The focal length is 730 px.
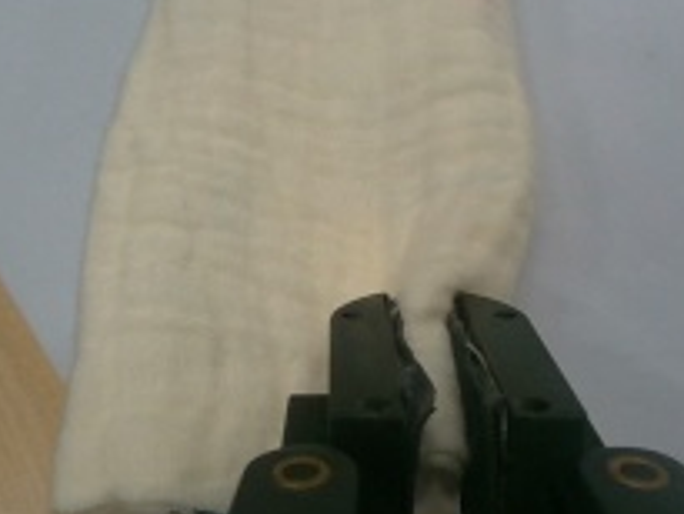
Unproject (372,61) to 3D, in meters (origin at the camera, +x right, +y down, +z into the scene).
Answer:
(0.007, -0.043, 0.164)

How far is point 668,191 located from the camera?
4.94 inches

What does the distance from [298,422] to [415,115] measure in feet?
0.26

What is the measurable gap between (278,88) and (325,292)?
0.197ft

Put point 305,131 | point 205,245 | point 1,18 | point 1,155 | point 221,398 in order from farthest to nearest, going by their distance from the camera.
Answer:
point 1,18, point 1,155, point 305,131, point 205,245, point 221,398

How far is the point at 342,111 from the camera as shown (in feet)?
0.52

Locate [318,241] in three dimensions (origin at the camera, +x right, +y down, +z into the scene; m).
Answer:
(-0.004, -0.003, 0.134)

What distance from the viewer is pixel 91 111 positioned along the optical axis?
0.18 m

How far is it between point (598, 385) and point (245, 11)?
0.12 m

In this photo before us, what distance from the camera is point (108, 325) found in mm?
124

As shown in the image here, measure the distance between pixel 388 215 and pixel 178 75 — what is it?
0.07 metres

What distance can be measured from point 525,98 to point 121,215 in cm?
8.0

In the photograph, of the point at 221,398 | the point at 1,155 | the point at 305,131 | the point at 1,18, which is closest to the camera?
the point at 221,398

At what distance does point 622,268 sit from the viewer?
0.12 meters

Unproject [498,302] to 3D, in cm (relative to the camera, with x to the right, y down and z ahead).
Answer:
(2.2, 0.6, 10.1)

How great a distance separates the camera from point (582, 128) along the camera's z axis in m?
0.14

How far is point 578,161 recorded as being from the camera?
0.13 m

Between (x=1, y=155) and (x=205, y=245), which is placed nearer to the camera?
(x=205, y=245)

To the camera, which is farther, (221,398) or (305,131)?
(305,131)

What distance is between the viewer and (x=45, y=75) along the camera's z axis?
190 millimetres

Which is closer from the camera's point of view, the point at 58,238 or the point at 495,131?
the point at 495,131

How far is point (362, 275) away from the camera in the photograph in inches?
4.97

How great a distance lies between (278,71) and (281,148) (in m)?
0.03
